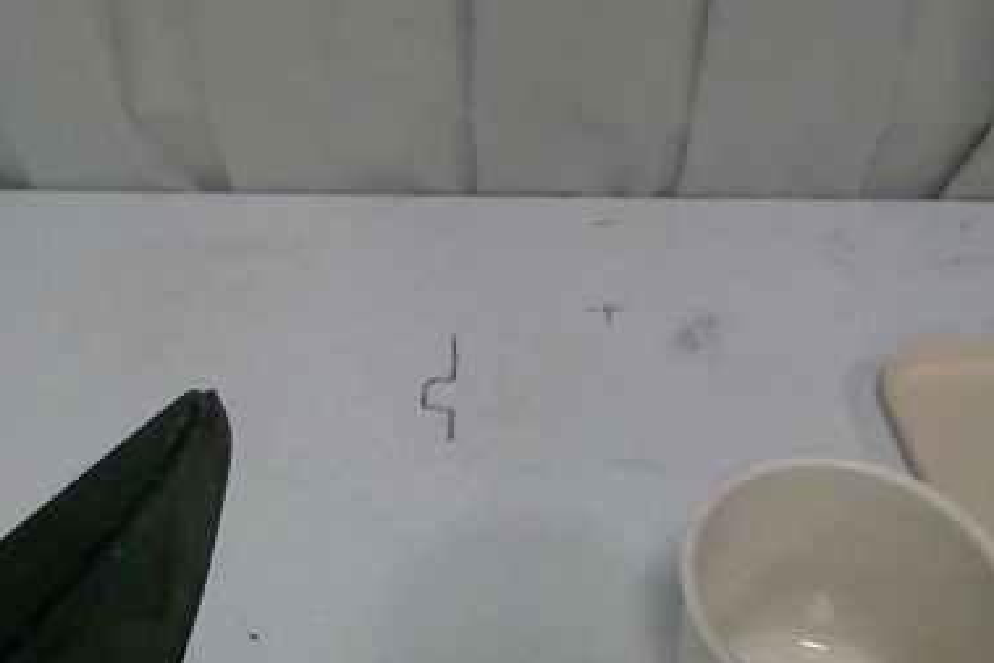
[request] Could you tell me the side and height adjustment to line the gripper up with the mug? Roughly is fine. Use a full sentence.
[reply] Getting the TCP in line with the mug takes 4 in to the right and 10 in down.
